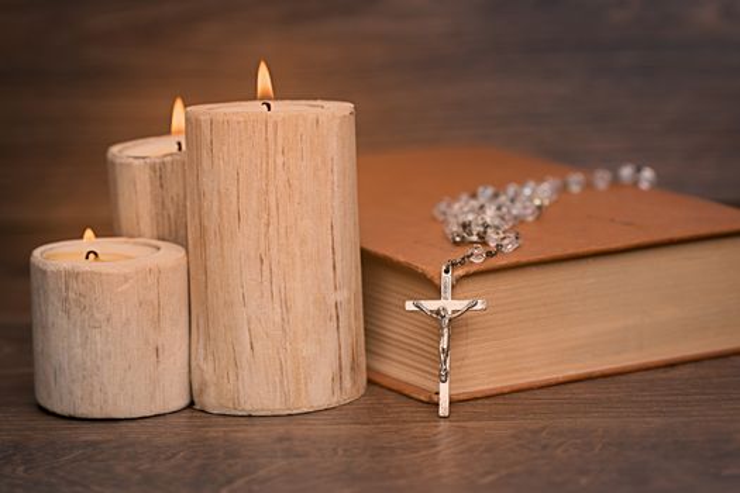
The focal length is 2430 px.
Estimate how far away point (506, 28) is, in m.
1.140
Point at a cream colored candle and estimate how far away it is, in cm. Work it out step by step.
Position in the image: (274, 258)
Opposite edges: (271, 103), (279, 413)
Span in pixels = √((279 - 271)² + (413 - 103)²) = 310 px
Real span ≈ 9.9 cm
Distance = focal length · real span / span in pixels = 2430 · 9.9 / 310 = 77.6 cm
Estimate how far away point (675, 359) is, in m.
0.829
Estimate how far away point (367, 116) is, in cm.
114.6
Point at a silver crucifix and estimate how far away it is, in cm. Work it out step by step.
Position in the image: (444, 319)
Opposite edges: (443, 417), (447, 264)
Span in pixels = √((447 - 443)² + (417 - 264)²) = 153 px
Real span ≈ 4.9 cm
Distance = focal length · real span / span in pixels = 2430 · 4.9 / 153 = 77.8 cm
